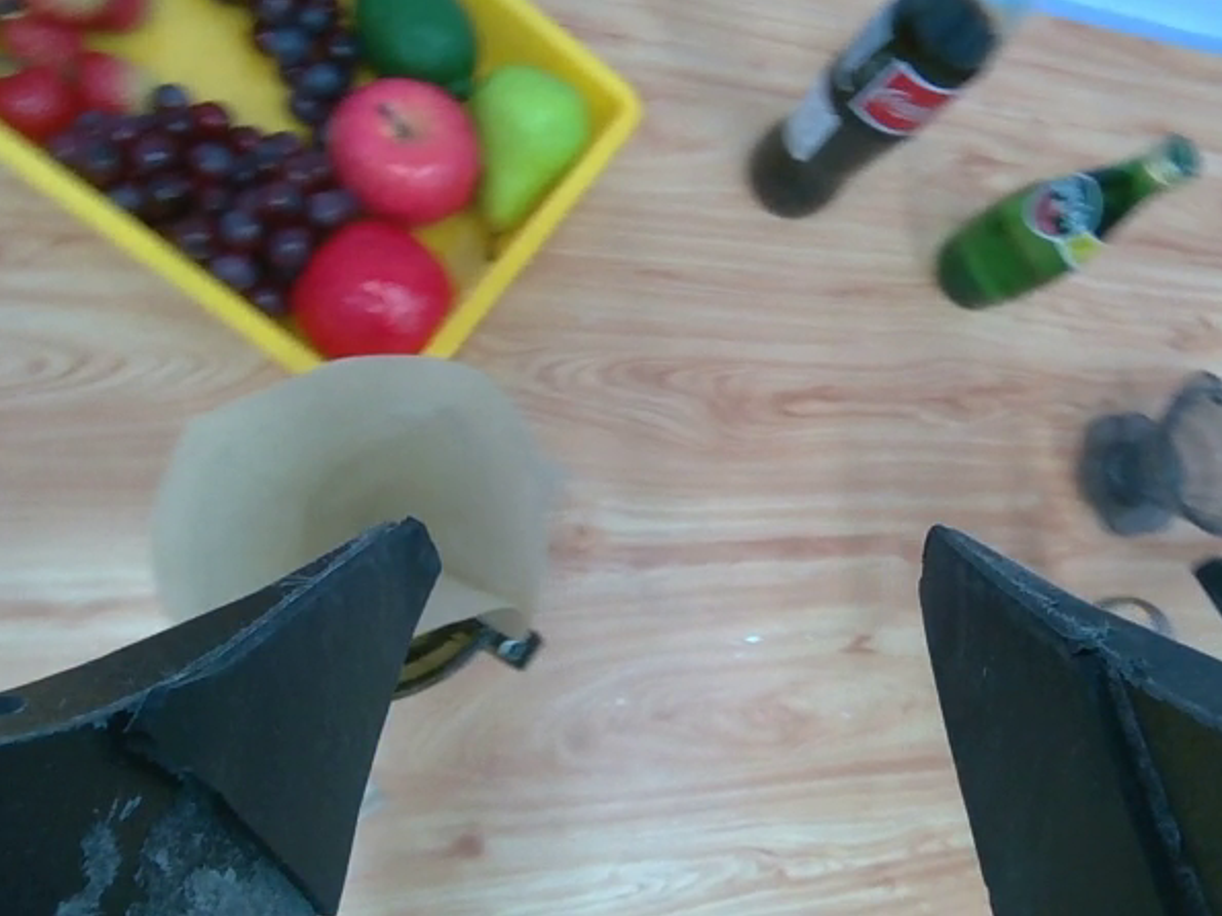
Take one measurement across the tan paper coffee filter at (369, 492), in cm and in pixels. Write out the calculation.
Actual size ≈ 11.2 cm
Edges: (163, 482), (550, 502)
Size in the image = √((550 - 163)² + (502 - 482)²) = 388 px
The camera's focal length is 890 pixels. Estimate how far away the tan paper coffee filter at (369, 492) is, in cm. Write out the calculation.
Depth = focal length × actual size / size in the image = 890 × 11.2 / 388 = 25.7 cm
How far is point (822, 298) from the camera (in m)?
0.609
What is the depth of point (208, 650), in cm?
8.9
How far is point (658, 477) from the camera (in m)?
0.542
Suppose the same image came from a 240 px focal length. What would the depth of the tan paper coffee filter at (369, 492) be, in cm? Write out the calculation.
Depth = focal length × actual size / size in the image = 240 × 11.2 / 388 = 6.9 cm
